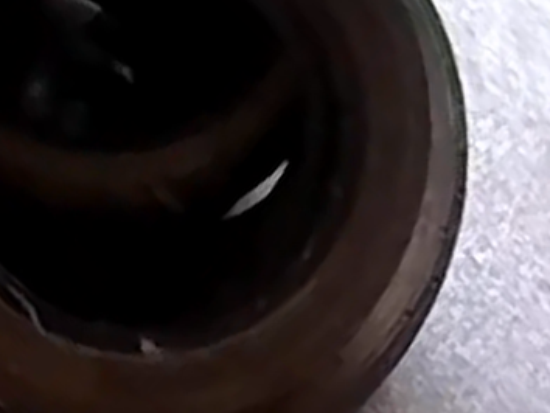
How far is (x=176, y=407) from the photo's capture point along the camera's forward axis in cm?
73.8

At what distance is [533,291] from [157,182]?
1.124 ft

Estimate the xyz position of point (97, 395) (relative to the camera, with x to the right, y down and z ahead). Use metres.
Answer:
(-0.108, 0.115, 0.722)

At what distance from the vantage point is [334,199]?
2.481 ft

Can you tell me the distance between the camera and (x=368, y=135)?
0.753 meters

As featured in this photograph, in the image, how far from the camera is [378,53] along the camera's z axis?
74.2cm

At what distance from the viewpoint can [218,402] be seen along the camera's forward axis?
745 mm

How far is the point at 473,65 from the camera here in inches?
46.12

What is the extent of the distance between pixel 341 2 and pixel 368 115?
73 millimetres

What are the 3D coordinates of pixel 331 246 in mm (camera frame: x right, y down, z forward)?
(35, 25, 753)

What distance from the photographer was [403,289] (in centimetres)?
81.7

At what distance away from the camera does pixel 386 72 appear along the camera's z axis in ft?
2.443

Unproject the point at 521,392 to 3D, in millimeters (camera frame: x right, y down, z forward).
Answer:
(180, 137, 908)

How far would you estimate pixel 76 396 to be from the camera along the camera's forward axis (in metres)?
0.720

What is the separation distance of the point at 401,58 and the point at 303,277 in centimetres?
14.7

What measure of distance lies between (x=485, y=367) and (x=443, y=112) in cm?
20.1
